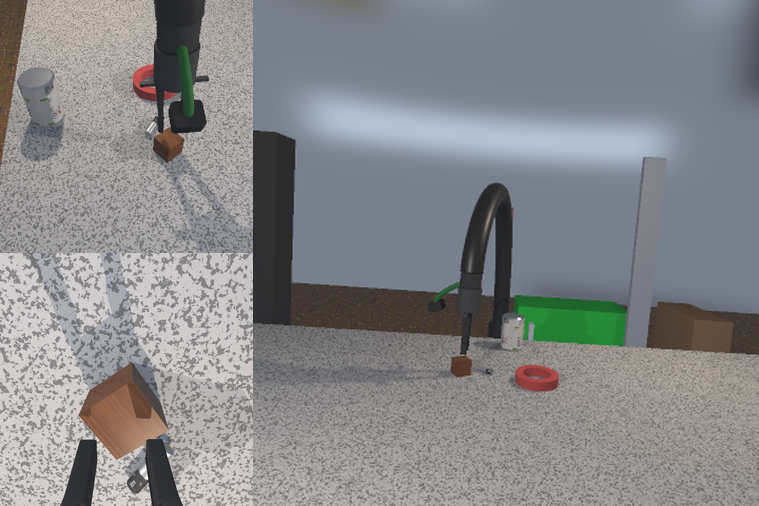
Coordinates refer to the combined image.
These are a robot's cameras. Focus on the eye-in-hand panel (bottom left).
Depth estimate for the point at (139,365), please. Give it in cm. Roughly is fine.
The point at (139,365) sits about 17 centimetres away.
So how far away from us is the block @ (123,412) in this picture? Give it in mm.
Depth: 139 millimetres.
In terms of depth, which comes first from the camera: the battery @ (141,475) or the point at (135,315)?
Going with the point at (135,315).
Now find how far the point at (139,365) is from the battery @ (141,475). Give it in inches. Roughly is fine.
Close to 4 inches.
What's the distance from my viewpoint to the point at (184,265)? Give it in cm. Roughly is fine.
I'd estimate 15 centimetres.
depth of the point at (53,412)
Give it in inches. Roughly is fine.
It's roughly 7 inches from the lens.
